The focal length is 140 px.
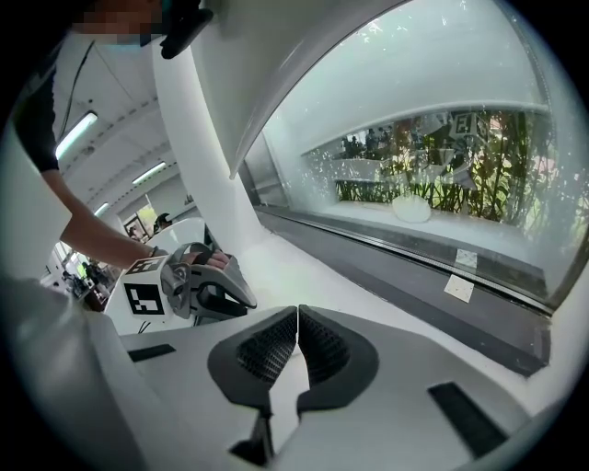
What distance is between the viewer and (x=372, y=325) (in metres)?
0.067

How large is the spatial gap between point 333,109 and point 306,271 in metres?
0.490

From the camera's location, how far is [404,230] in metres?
0.276

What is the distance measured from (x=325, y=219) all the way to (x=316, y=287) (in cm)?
26.6

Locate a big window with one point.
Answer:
[433, 175]

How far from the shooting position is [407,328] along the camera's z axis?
0.152m

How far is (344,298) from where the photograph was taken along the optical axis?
253 millimetres

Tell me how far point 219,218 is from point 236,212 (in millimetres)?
77

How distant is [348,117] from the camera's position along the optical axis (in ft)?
1.026

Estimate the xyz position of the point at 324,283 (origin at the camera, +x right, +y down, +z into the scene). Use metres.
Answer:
(0.066, 0.108, 0.305)

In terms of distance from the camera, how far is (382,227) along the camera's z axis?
0.321 m

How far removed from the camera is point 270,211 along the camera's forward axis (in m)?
0.909

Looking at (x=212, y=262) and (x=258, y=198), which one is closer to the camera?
(x=212, y=262)

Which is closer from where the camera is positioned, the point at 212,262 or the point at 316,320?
the point at 316,320

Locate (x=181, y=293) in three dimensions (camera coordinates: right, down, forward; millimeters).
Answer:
(-173, 88, 168)

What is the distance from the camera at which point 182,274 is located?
0.164 meters

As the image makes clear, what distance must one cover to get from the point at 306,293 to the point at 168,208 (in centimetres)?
727.2
